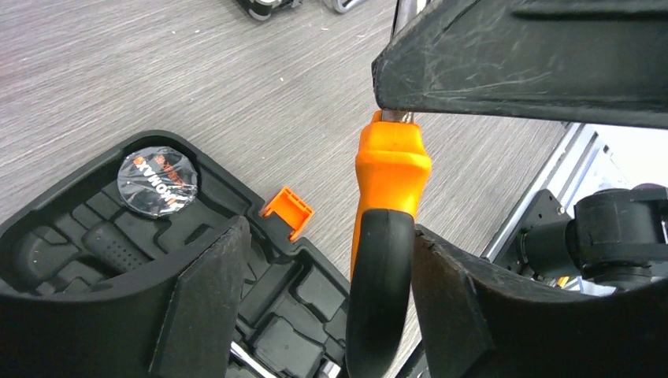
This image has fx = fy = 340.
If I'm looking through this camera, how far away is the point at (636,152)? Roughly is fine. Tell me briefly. Roughly 557mm.
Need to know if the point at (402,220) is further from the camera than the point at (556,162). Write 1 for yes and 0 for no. 0
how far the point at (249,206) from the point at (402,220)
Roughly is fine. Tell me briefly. 196mm or so.
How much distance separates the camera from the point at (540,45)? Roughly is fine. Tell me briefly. 78mm, roughly.
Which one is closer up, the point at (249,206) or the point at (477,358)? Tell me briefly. Should be the point at (477,358).
